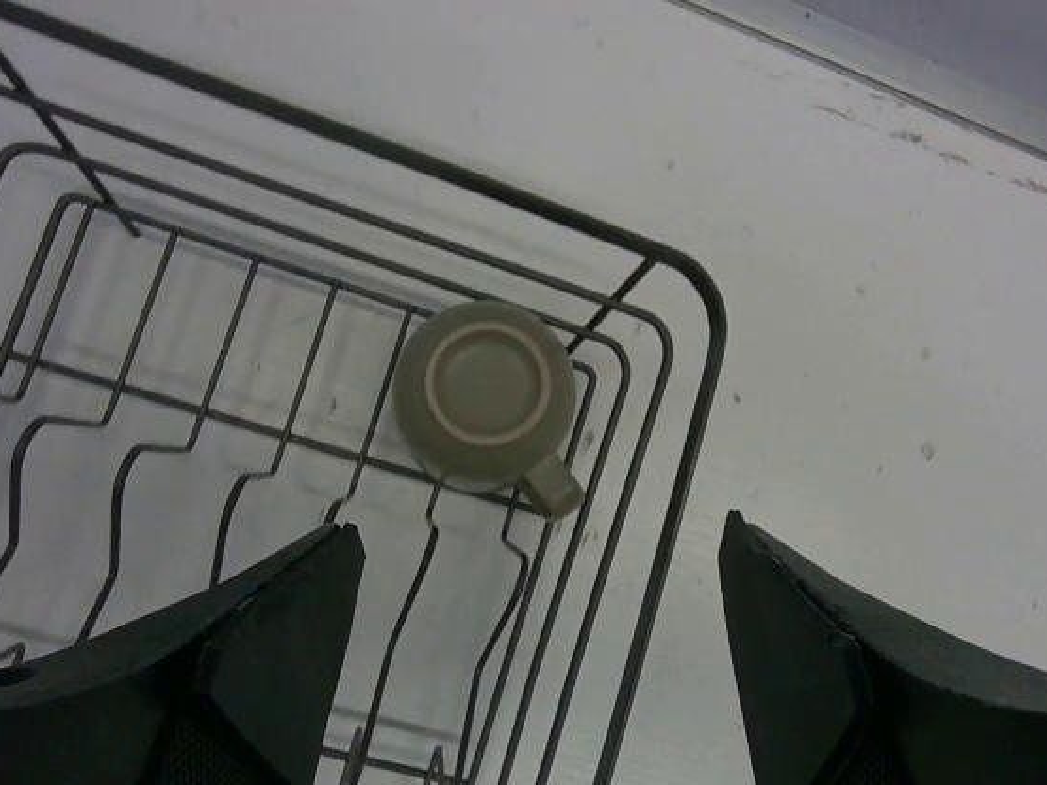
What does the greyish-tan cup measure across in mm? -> About 57mm.
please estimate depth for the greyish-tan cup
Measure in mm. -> About 233mm.
